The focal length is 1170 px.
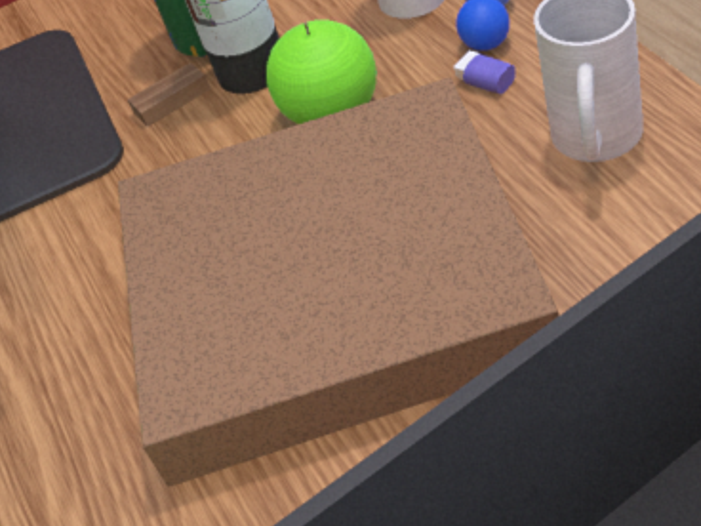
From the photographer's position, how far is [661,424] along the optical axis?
0.606 m

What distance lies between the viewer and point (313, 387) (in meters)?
0.678

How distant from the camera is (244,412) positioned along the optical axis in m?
0.678

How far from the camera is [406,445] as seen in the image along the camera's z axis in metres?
0.486

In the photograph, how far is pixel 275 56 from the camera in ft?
2.824

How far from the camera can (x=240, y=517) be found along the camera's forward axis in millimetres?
685

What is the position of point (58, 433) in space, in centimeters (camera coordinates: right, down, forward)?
(-18.4, 10.7, 75.9)

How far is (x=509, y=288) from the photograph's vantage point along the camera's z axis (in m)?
0.692

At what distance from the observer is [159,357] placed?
2.366ft

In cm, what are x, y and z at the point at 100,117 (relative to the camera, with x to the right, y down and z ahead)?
(-20.3, -11.8, 95.7)

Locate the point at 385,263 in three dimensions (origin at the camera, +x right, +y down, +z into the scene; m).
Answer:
(0.022, 0.001, 0.729)

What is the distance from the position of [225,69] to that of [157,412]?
0.343 meters

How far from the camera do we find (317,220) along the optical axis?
2.523 feet
